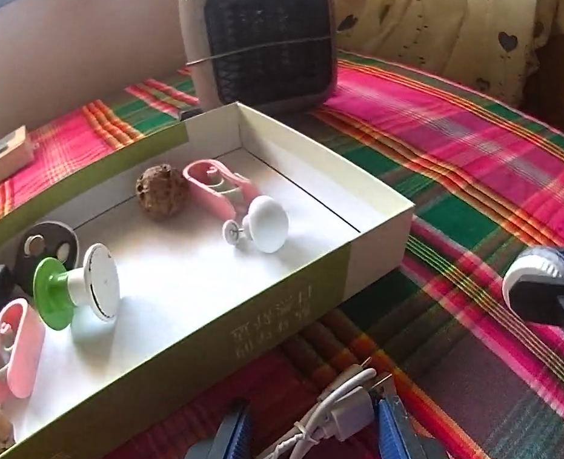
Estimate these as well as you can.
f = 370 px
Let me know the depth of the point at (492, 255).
~6.6 inches

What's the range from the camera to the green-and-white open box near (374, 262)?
~5.8 inches

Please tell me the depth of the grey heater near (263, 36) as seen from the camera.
~9.9 inches

